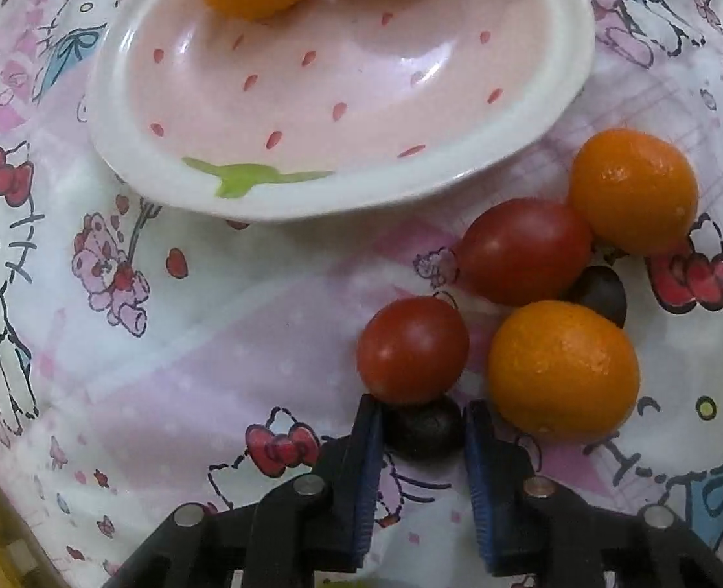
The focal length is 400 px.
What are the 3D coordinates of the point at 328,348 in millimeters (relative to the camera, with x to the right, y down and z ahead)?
(-11, 17, 123)

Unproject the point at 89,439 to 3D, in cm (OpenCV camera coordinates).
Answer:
(-9.9, 4.9, 11.0)

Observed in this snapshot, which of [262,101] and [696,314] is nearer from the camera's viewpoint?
[696,314]

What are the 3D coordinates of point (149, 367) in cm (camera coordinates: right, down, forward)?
(-7.4, 2.4, 12.2)

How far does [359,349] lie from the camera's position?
109mm

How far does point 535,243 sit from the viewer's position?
0.328 feet

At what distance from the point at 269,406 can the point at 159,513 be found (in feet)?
0.193

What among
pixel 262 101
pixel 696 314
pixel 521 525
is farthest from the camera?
pixel 262 101

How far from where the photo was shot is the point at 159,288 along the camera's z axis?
0.127 metres

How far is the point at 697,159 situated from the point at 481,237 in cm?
10.3

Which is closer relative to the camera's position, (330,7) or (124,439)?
(124,439)

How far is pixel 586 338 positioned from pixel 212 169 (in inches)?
4.63

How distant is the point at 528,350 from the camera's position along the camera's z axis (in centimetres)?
8.9

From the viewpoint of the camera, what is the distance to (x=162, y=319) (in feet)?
0.415

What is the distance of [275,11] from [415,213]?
0.349 ft

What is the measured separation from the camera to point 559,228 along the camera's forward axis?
10.0cm

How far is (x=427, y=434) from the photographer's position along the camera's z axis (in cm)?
10.6

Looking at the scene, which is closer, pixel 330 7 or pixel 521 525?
pixel 521 525

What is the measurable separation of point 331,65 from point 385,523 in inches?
6.45

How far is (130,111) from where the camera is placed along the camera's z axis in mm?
121

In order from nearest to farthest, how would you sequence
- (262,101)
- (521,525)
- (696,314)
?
(521,525) < (696,314) < (262,101)

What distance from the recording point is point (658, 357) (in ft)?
0.346

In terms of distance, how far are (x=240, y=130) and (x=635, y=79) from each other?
15.1cm
